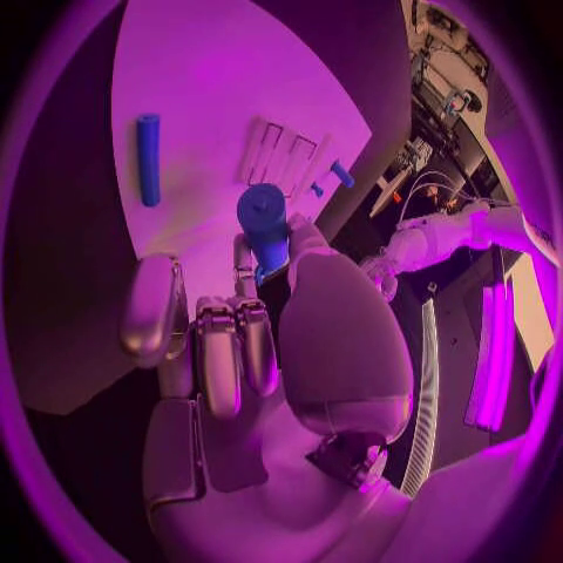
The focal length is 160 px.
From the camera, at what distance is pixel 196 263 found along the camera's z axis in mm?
194

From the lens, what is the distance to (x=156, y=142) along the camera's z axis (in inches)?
2.41

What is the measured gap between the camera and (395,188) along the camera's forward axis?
1183mm

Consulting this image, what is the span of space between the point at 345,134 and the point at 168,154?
24.4cm

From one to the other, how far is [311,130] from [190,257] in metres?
0.194

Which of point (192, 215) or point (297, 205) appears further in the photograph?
point (297, 205)

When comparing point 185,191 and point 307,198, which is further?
point 307,198

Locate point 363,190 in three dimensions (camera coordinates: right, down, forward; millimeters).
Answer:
(326, -274, 506)

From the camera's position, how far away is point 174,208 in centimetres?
11.9

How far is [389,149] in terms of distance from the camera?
1.214 ft

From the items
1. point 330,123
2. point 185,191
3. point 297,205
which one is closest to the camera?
point 185,191

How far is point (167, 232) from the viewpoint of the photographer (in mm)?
130

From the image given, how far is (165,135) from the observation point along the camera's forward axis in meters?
0.073

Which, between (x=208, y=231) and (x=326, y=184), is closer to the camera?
(x=208, y=231)

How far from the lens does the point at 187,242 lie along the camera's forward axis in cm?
15.9

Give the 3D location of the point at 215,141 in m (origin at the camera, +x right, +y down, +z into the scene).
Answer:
(-0.050, -0.090, 0.102)

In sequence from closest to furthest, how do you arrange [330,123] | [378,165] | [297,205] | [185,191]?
[185,191], [330,123], [297,205], [378,165]

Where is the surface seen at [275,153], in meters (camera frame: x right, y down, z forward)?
(-0.002, -0.101, 0.136)

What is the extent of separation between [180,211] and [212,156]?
0.051 meters

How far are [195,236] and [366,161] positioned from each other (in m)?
0.420

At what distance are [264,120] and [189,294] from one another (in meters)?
0.218

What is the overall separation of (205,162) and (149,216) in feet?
0.201

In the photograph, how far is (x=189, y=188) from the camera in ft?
0.384
